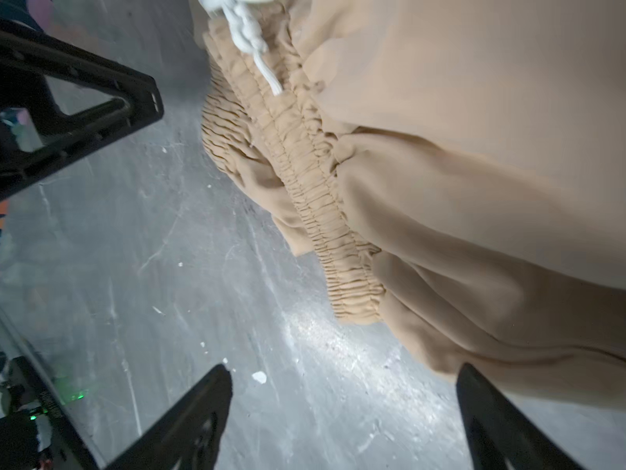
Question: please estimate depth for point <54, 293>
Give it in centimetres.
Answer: Point <54, 293> sits about 36.4 centimetres away.

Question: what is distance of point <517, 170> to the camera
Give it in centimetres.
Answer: Somewhere near 10.1 centimetres.

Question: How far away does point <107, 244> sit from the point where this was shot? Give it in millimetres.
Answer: Looks like 312 millimetres.

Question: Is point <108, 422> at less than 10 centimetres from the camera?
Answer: no

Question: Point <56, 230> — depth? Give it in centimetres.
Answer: Roughly 36.5 centimetres from the viewpoint.

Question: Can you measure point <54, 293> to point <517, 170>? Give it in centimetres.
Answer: My estimate is 48.9 centimetres.

